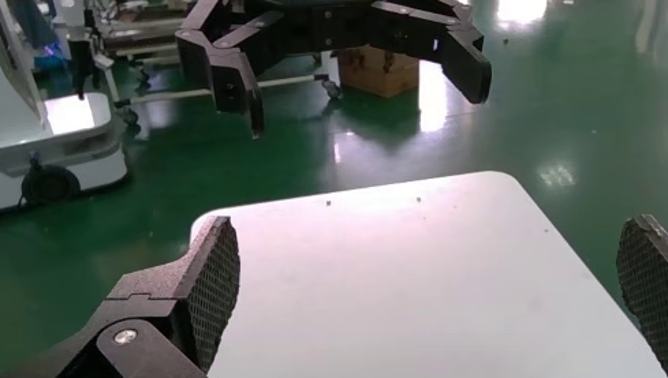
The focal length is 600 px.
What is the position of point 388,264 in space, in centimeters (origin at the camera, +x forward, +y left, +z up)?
(76.6, -7.2, -9.7)

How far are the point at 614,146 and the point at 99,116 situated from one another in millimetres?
1974

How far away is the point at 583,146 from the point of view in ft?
7.285

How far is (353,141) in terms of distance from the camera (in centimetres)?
250.0

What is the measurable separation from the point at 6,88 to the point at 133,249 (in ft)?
2.399

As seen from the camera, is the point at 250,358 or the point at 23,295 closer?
the point at 250,358

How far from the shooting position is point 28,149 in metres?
2.234

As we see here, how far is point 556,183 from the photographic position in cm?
202.3

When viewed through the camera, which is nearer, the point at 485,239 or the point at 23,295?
the point at 485,239

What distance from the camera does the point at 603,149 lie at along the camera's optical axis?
219.3 cm

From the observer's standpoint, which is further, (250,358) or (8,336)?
(8,336)

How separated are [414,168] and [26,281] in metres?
1.356

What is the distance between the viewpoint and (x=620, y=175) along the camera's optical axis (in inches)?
79.72

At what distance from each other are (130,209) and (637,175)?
182.6 cm

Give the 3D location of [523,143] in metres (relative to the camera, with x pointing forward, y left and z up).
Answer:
(2.284, -0.746, 0.176)

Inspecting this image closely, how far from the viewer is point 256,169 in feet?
7.836

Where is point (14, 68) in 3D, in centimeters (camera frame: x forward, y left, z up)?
(221.9, 112.7, 42.5)

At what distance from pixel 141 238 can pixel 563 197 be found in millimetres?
1438

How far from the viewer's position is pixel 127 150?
2.635m

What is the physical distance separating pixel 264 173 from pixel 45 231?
792 millimetres

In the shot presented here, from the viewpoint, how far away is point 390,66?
8.753 feet
